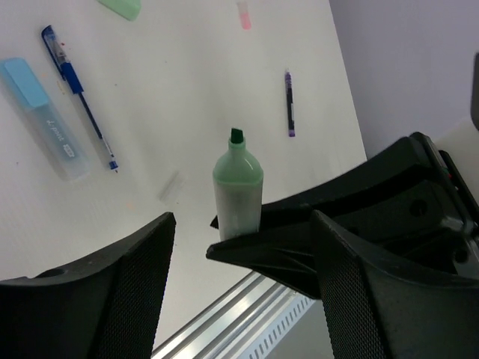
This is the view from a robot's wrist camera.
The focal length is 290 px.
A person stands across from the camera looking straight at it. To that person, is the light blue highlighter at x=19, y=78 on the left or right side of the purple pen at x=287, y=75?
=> right
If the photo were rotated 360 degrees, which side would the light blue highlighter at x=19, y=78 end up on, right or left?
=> left
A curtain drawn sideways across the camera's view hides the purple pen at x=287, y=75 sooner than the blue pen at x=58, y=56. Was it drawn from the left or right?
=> right
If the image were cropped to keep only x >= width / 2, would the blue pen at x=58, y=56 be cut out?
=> yes
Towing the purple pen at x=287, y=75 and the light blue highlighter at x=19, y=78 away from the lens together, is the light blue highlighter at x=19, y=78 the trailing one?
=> yes
